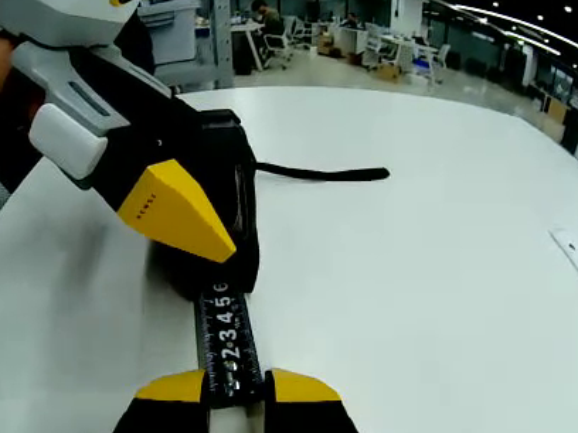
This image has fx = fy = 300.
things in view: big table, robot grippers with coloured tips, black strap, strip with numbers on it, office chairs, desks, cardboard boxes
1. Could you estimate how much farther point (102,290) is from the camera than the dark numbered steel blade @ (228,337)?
~2.8 cm
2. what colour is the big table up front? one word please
white
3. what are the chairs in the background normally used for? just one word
sitting
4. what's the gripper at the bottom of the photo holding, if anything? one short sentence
it's holding the end of a black tape measure's blade.
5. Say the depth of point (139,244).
~18.4 cm
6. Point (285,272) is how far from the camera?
~17.7 cm
